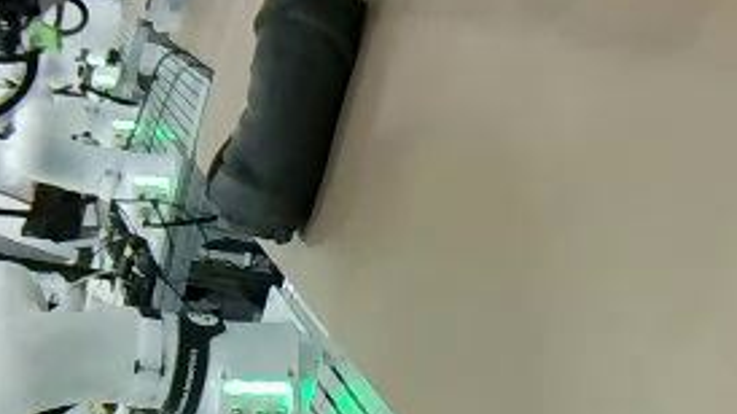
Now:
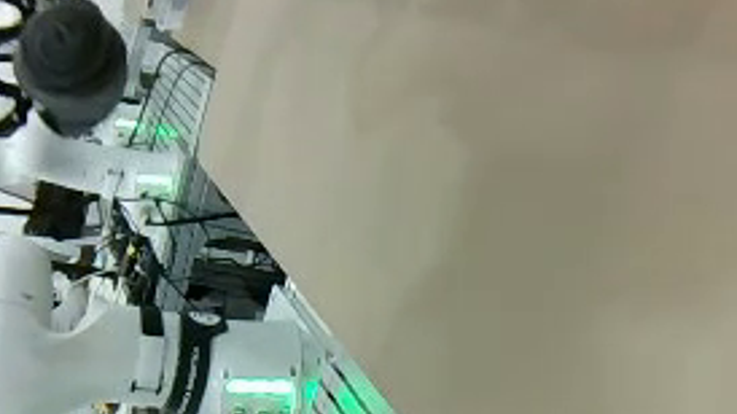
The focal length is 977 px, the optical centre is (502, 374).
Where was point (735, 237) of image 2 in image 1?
[731, 239]
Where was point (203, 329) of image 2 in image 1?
[201, 330]
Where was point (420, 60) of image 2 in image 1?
[418, 62]
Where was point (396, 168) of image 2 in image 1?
[394, 169]
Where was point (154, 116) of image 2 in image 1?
[152, 118]
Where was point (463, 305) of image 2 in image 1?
[461, 306]
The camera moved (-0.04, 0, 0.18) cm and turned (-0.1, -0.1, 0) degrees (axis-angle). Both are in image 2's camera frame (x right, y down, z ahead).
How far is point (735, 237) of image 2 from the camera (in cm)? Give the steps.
Same point in image 1: (731, 239)
Lens distortion: small
With the camera's turn undone = (731, 239) rotated by (0.1, 0.1, 0) degrees = (733, 237)
Disparity in x = 733 - 735 = -2 px, too small to triangulate
Estimated depth ≈ 34.0 cm
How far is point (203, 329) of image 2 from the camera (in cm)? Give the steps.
Same point in image 1: (201, 330)
Lens distortion: too large to triangulate
Estimated depth ≈ 106.1 cm
